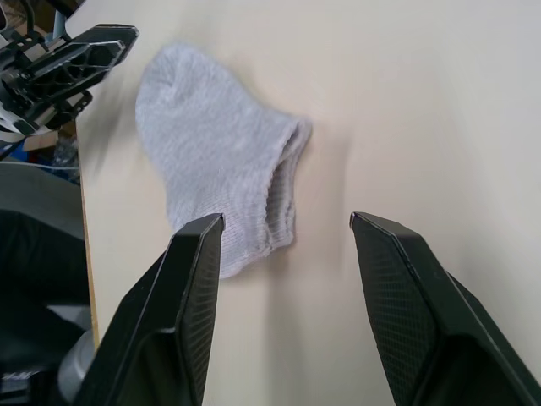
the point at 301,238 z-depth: 6 inches
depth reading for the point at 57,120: 10 inches
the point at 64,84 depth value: 9 inches
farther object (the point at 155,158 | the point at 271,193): the point at 155,158
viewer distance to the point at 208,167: 7 inches
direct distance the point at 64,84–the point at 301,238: 8 inches
